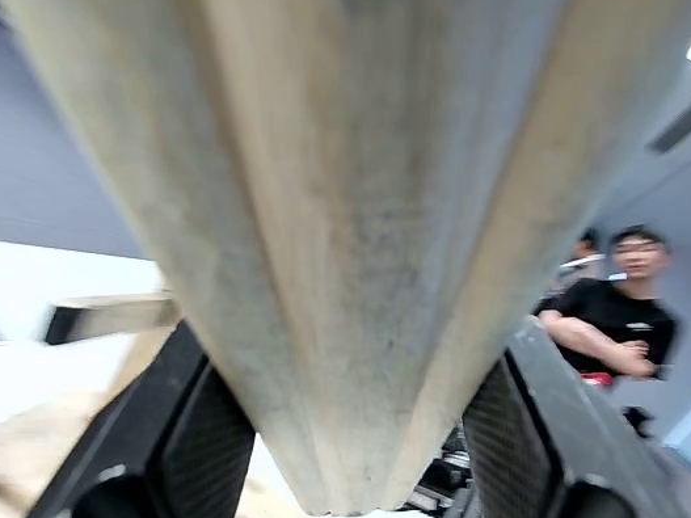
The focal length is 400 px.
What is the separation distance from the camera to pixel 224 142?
0.120ft

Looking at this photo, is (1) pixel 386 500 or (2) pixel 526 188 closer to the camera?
(2) pixel 526 188

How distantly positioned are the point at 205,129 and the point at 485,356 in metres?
0.048

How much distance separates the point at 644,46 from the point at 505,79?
1.1 cm

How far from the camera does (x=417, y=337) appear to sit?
54 millimetres

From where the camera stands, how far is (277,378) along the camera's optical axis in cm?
6.1

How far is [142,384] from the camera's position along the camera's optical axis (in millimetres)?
62

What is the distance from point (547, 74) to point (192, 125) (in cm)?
3.0

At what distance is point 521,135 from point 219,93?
0.027m

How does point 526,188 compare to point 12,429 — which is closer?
point 526,188

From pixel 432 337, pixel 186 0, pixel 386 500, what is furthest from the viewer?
pixel 386 500

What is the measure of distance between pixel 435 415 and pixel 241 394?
34 millimetres

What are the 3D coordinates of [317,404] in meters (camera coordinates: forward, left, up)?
(0.065, 0.005, -0.024)

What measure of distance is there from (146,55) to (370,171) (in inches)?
0.77

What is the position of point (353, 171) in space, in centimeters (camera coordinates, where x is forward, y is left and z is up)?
(3.6, -0.1, 0.8)

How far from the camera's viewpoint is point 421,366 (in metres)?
0.059

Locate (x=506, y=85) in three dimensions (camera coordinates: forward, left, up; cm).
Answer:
(3.4, -1.4, 1.5)

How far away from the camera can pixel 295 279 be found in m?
0.046

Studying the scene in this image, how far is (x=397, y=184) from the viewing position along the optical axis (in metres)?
0.038

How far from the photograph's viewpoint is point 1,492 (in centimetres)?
23.9

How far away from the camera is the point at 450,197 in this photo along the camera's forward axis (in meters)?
0.039

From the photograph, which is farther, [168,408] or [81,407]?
[81,407]

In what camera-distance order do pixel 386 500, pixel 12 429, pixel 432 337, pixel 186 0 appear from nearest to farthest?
1. pixel 186 0
2. pixel 432 337
3. pixel 386 500
4. pixel 12 429
